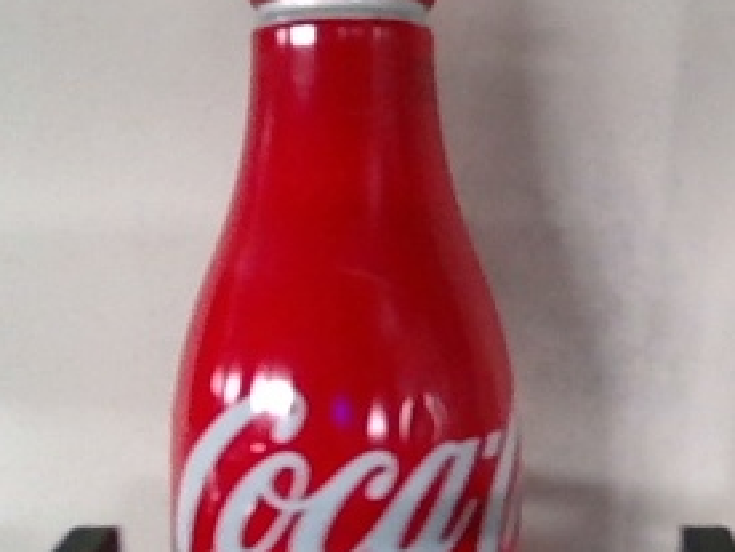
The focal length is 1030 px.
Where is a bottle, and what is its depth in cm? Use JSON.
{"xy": [344, 446], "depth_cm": 13.7}
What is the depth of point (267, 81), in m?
0.15
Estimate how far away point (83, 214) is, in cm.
20.4
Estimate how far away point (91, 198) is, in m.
0.20
